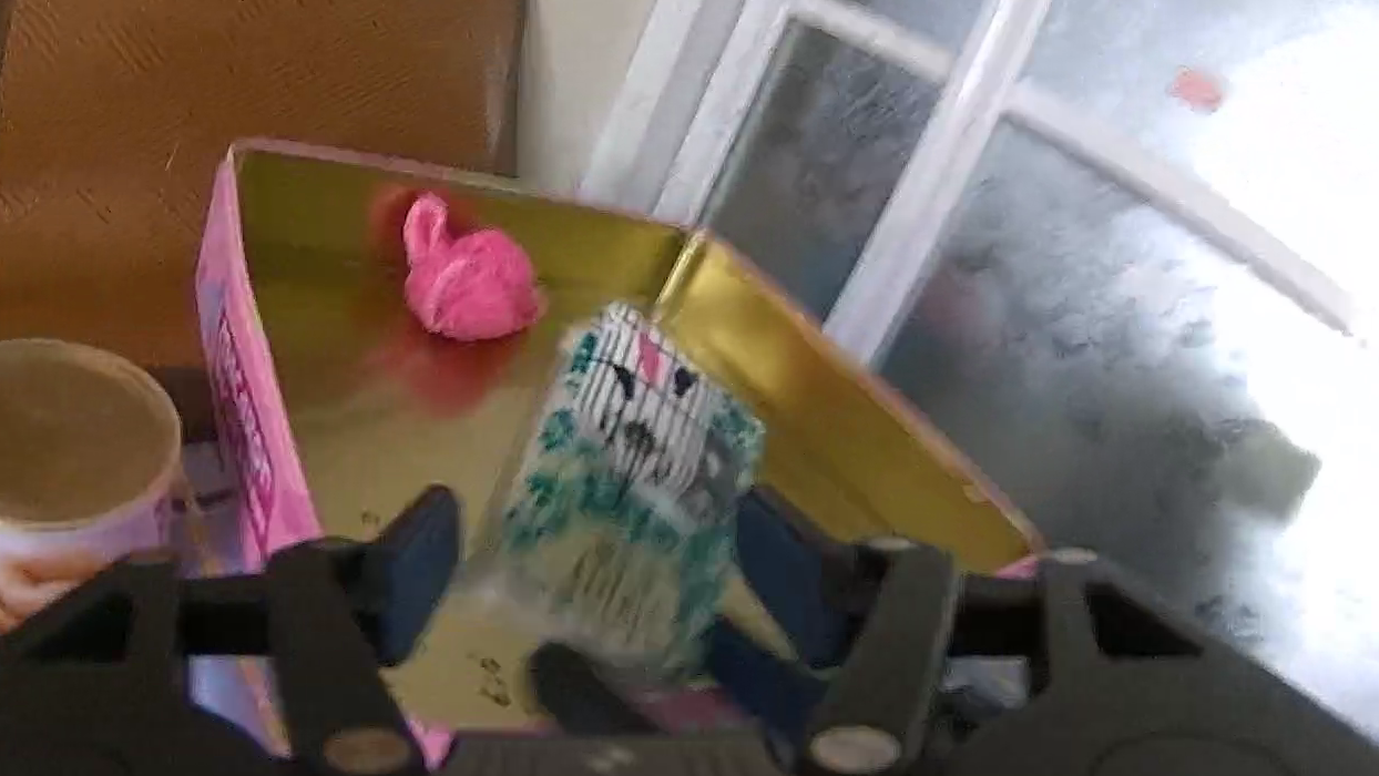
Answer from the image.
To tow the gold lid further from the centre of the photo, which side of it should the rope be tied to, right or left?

left

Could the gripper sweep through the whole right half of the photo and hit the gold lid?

no

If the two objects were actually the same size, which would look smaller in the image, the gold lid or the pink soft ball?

the pink soft ball

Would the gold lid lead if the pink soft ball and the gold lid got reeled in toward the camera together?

yes

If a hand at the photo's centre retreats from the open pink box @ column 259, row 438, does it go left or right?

right

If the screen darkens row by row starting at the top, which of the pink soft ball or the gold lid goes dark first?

the pink soft ball

